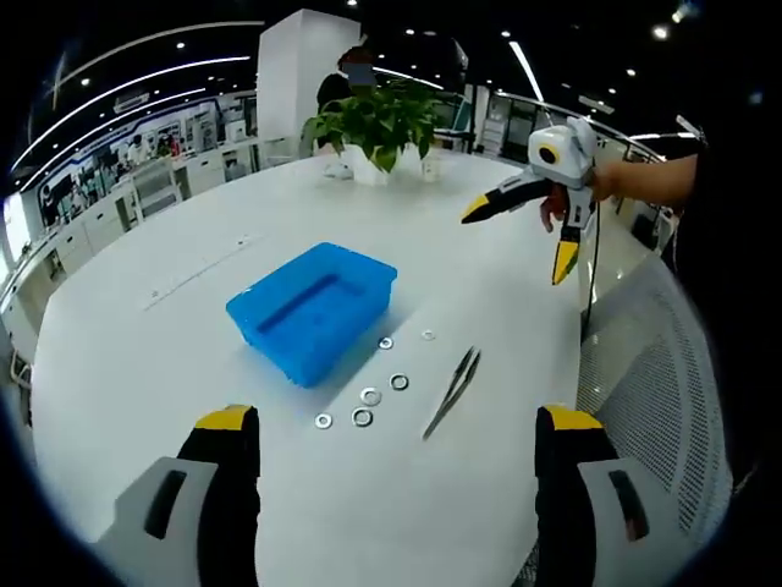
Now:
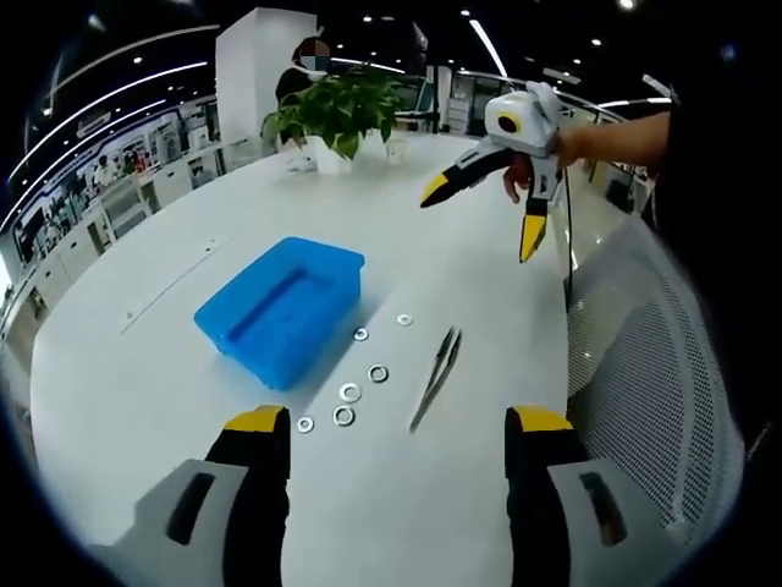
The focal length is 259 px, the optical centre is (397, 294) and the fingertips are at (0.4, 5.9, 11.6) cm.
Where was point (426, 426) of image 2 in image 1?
[440, 436]
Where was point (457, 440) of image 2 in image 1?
[467, 452]
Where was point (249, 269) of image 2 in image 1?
[284, 268]
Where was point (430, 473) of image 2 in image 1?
[438, 480]
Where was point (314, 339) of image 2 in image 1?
[342, 342]
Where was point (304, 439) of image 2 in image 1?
[322, 435]
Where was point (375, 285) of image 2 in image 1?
[404, 298]
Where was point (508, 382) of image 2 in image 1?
[523, 403]
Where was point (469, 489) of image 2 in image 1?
[474, 498]
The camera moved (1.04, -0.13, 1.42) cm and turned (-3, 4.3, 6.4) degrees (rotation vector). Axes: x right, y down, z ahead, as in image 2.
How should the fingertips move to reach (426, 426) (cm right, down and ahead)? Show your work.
Same point in image 1: (440, 436)
Lens distortion: too large to triangulate
Estimated depth ≈ 19.9 cm
Right of the camera ≈ 2.5 cm
Down from the camera ≈ 11.3 cm
Offset = (right, down, depth) − fingertips = (2.5, 11.3, 19.9) − (0.4, 5.9, 11.6) = (2.1, 5.4, 8.3) cm
Would closing now pinch that exact spot? no
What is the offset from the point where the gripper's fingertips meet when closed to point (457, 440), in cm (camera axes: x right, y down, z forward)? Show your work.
Same point in image 1: (467, 452)
Lens distortion: too large to triangulate
Estimated depth ≈ 18.8 cm
Right of the camera ≈ 5.1 cm
Down from the camera ≈ 12.3 cm
Offset = (right, down, depth) − fingertips = (5.1, 12.3, 18.8) − (0.4, 5.9, 11.6) = (4.7, 6.4, 7.2) cm
Would closing now pinch that exact spot? no
